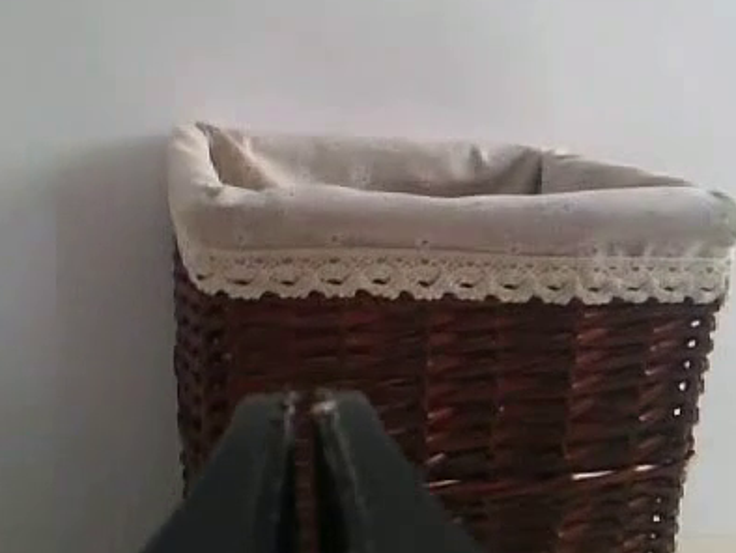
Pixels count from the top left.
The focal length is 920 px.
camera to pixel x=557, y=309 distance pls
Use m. Around 0.501 m
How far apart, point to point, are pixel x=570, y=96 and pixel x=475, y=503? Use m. Around 0.344 m
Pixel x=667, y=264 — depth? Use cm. Around 51.4 cm
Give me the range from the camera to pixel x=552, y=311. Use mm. Around 500 mm
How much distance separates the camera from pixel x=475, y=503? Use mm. Around 523 mm
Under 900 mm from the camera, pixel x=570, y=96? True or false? True
